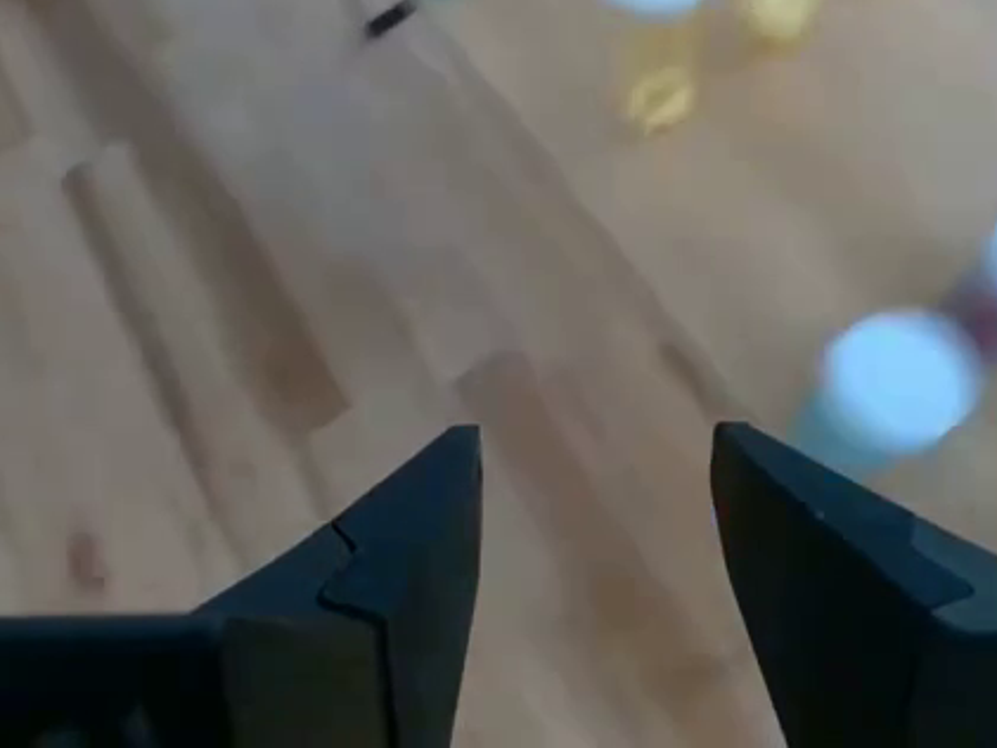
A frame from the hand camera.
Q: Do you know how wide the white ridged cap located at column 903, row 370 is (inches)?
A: 1.2 in
